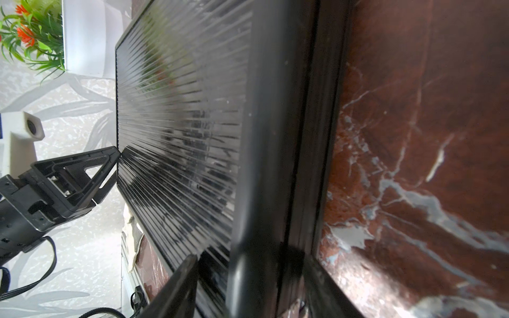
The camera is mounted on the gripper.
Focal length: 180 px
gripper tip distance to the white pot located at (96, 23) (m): 0.39
